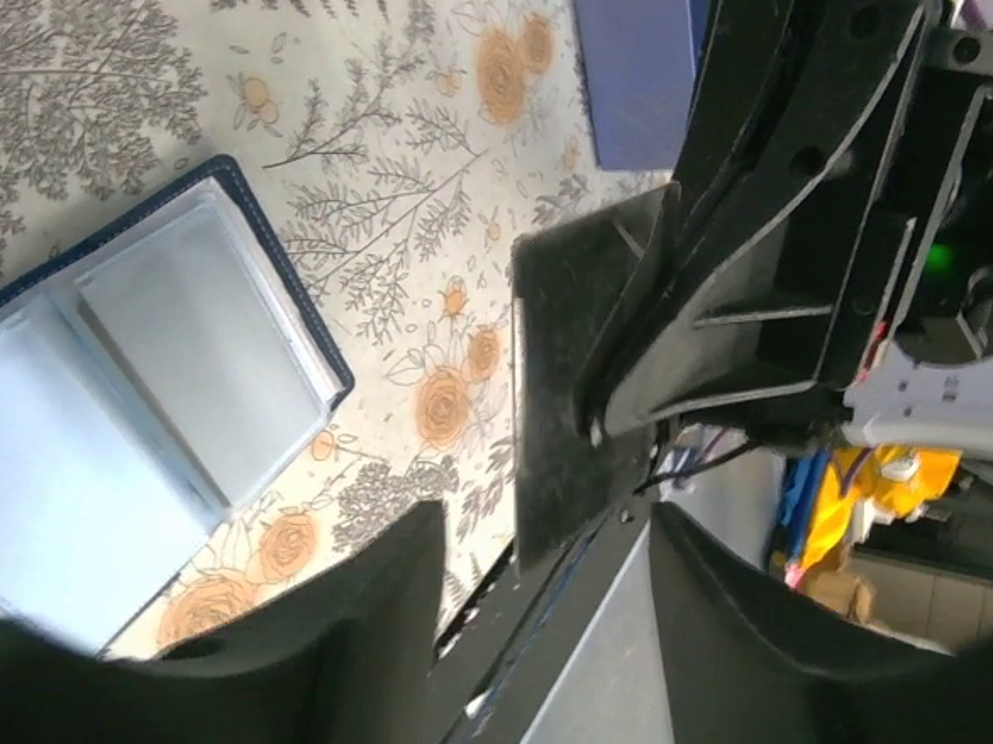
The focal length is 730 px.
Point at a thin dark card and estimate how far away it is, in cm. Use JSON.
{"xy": [575, 390], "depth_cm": 17.0}
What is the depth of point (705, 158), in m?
0.184
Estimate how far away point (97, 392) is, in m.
0.213
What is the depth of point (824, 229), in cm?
19.3
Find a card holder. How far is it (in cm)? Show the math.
Position in the image: (94, 426)
Edge pixels: (2, 292), (187, 560)
Size in pixels = sqrt((187 - 2)**2 + (560 - 292)**2) = 326 px
Real size ~ 9.8 cm
Depth = focal length * real size / size in pixels = 730 * 9.8 / 326 = 21.9 cm
